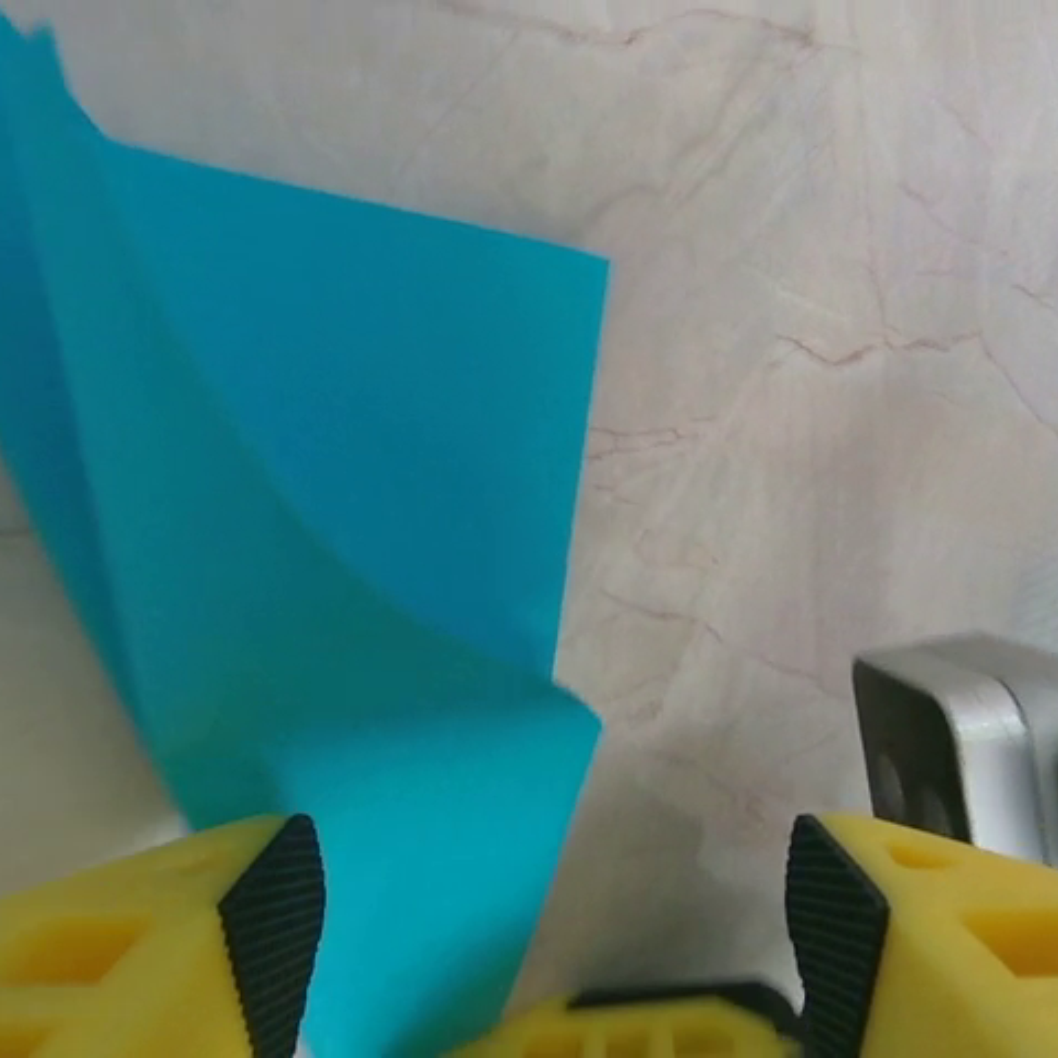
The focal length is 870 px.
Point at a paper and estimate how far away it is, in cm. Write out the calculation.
Pixel: (338, 552)
Opposite edges: (75, 605), (596, 345)
Size in pixels = √((596 - 75)² + (605 - 345)²) = 582 px
Real size ≈ 7.1 cm
Distance from the camera = focal length · real size / size in pixels = 870 · 7.1 / 582 = 10.6 cm
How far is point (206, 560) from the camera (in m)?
0.092
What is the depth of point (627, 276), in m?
0.121
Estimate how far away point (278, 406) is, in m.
0.093
